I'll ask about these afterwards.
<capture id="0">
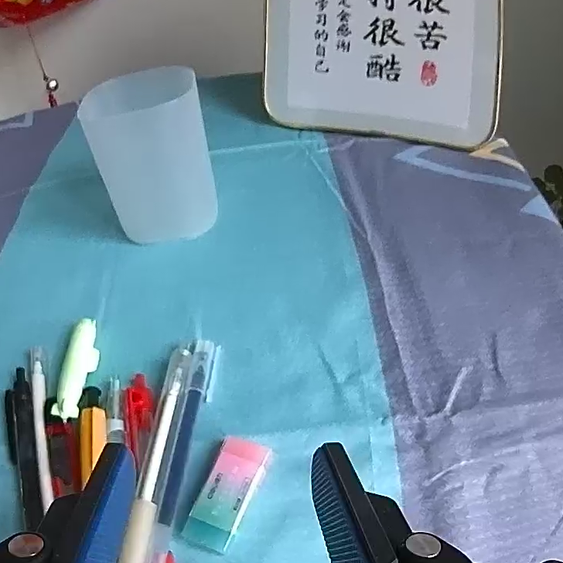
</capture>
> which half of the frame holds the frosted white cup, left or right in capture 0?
left
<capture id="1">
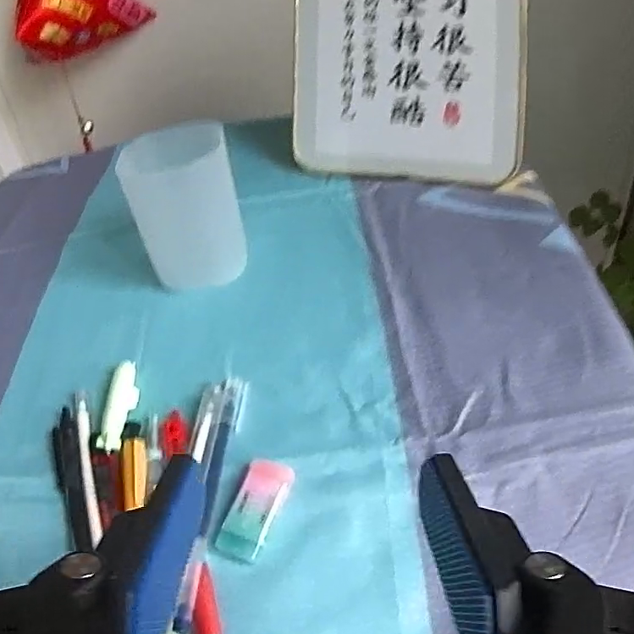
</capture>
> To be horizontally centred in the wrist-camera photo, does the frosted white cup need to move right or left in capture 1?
right
